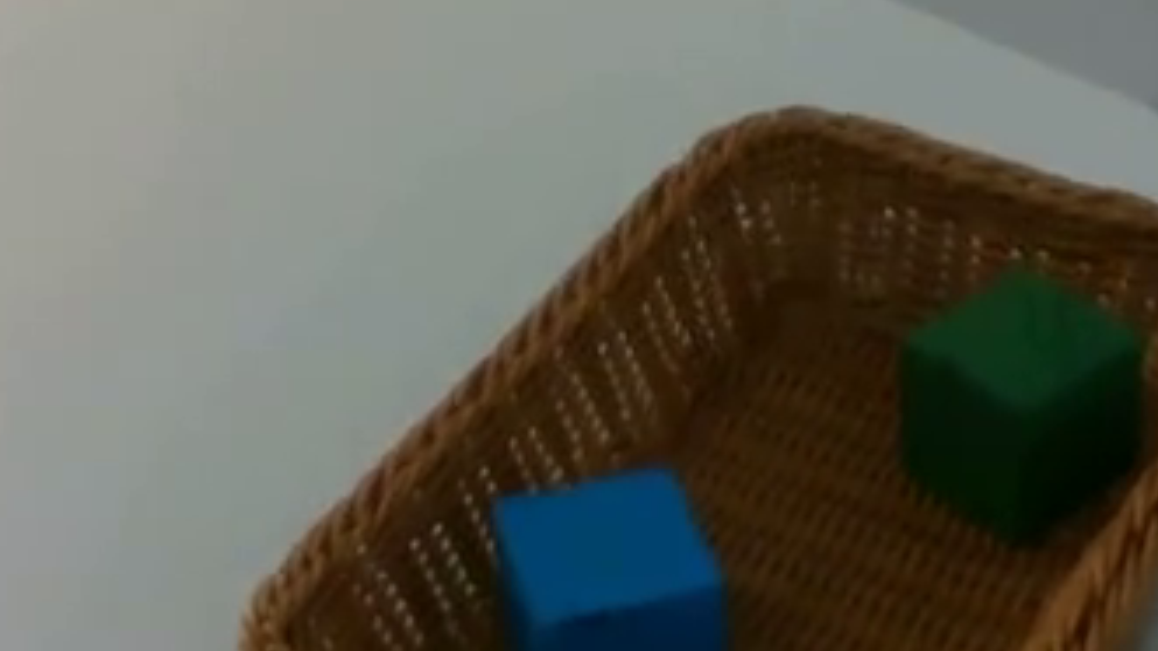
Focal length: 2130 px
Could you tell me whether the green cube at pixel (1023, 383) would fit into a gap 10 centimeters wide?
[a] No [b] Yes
b
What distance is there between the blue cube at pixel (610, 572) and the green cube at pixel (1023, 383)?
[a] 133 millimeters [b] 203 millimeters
a
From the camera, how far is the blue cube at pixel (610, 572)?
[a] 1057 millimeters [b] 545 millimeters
b
